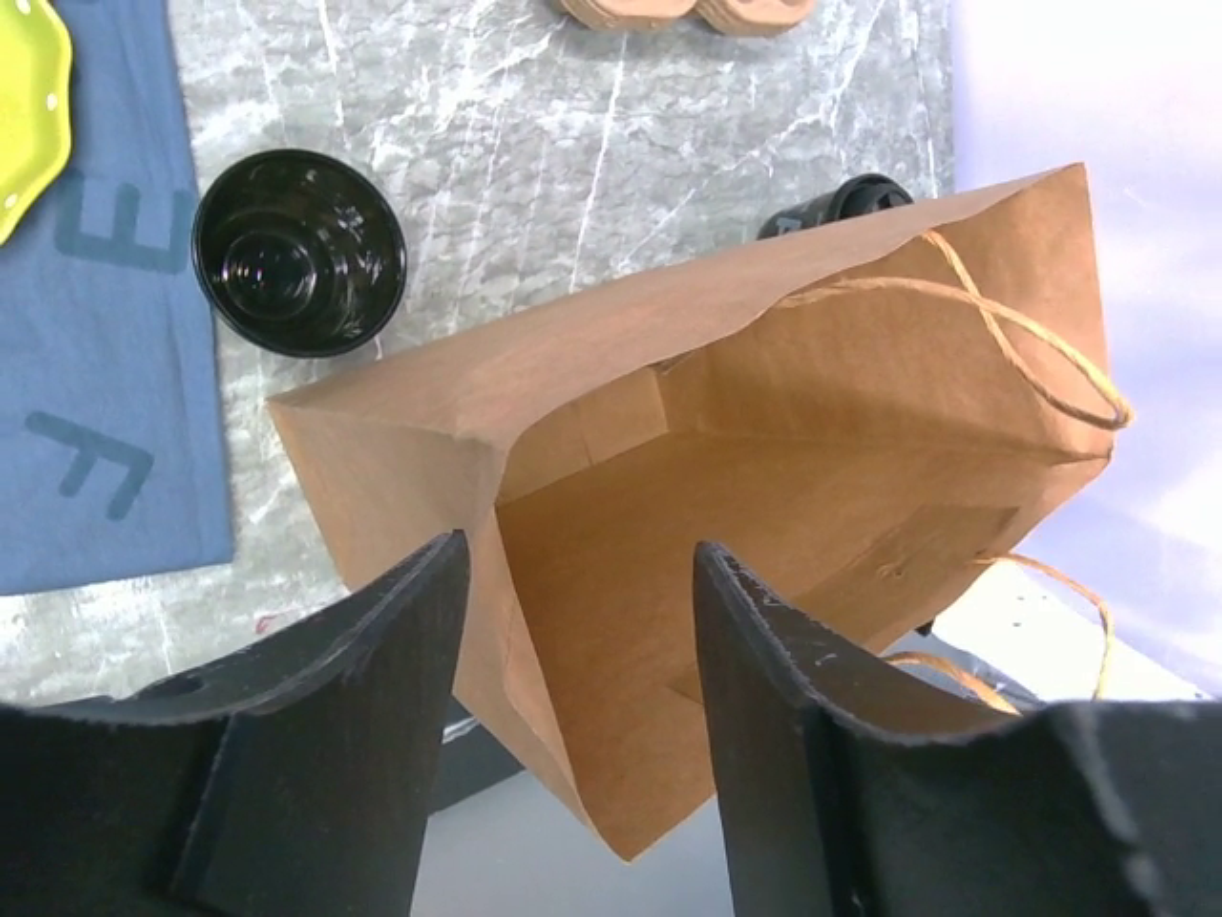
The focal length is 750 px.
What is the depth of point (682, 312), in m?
0.230
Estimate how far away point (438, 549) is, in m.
0.135
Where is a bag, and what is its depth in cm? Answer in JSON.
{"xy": [799, 409], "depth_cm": 43.4}
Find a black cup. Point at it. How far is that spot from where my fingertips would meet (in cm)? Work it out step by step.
Where the fingertips would meet: pixel (578, 552), depth ≈ 14.9 cm
Black cup: pixel (871, 191), depth ≈ 52.1 cm
Forward = object depth − fingertip depth = 52.1 − 14.9 = 37.2 cm
Right of the fingertips ≈ 19.0 cm
Down from the fingertips ≈ -20.8 cm
Distance = √(forward² + right² + down²) = √(37.2² + 19.0² + (-20.8)²) = 46.7 cm
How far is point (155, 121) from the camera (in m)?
0.367
